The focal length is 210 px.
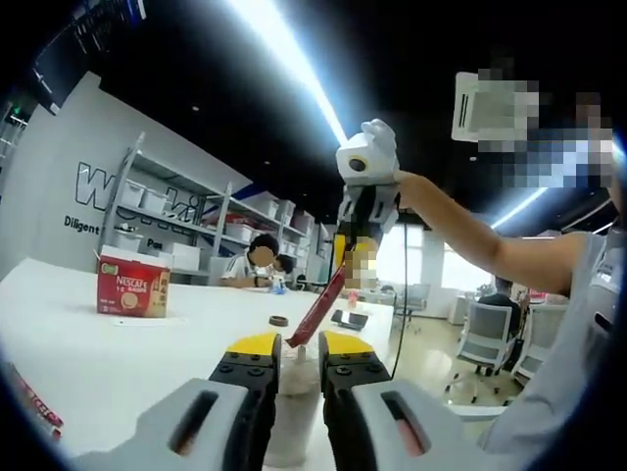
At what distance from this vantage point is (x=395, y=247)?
527.2cm

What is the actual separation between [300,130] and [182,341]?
105.19 inches

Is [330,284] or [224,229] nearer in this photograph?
[330,284]

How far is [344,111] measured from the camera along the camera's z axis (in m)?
1.982

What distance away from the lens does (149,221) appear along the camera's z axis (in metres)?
2.186

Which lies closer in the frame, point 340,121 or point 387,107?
point 387,107

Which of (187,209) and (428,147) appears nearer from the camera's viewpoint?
(428,147)

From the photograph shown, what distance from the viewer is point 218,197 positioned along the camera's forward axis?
9.360 ft

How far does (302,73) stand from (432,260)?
16.697ft

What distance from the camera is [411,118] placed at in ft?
5.937

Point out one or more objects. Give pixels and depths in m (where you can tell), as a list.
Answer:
- cup [294,388]
- pouch [321,309]: 0.200 m
- red Nescafe box [132,292]: 0.428 m

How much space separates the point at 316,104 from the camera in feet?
6.443

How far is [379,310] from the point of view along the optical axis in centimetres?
147.1

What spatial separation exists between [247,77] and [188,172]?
176.8 centimetres

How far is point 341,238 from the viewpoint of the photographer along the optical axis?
26.3cm

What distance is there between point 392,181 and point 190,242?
127.61 inches

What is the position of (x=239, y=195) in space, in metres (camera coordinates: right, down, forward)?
(-1.295, -0.814, 3.815)

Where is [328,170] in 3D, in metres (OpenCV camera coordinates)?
(0.388, -1.172, 3.453)
